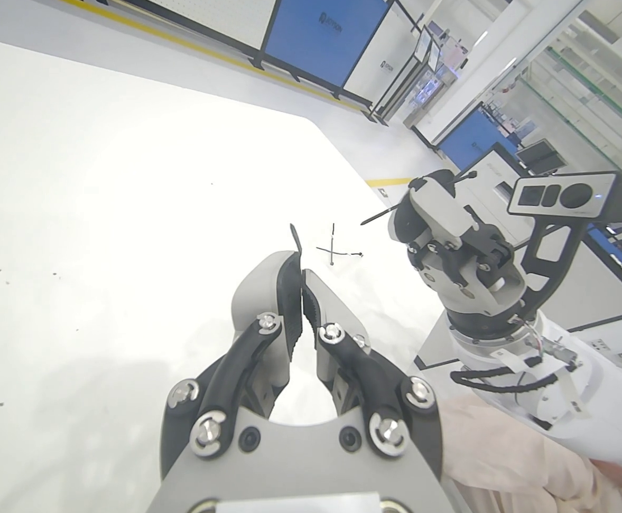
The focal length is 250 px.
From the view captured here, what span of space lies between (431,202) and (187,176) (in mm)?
287

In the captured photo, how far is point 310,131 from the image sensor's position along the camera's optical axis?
1.977 feet

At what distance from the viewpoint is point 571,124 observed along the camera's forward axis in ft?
10.803

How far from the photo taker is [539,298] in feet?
0.664

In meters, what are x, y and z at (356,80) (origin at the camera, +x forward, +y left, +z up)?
(2.767, -0.505, 1.949)

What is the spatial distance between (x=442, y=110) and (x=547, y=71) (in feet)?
5.402

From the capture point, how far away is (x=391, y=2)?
2.214 meters

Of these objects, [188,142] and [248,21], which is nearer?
[188,142]

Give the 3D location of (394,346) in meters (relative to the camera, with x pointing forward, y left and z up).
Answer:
(0.344, -0.121, -0.132)

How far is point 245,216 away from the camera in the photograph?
1.073ft

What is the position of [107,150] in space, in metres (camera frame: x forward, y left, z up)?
(0.260, 0.228, 0.118)

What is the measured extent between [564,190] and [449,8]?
483.1 cm

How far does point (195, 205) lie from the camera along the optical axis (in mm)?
288

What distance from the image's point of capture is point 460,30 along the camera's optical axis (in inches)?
131.41

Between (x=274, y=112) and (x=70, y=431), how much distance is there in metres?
0.605

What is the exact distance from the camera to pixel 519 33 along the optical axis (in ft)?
8.237

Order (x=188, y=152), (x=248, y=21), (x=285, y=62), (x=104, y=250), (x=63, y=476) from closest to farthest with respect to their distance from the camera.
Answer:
(x=63, y=476)
(x=104, y=250)
(x=188, y=152)
(x=248, y=21)
(x=285, y=62)

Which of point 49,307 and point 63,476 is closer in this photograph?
point 63,476

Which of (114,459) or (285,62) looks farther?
(285,62)

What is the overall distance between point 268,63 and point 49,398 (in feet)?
8.696

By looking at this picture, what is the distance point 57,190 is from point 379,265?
0.431 metres

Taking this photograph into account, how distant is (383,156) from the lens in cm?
248.3

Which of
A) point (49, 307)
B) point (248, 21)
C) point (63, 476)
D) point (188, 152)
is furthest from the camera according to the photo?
point (248, 21)
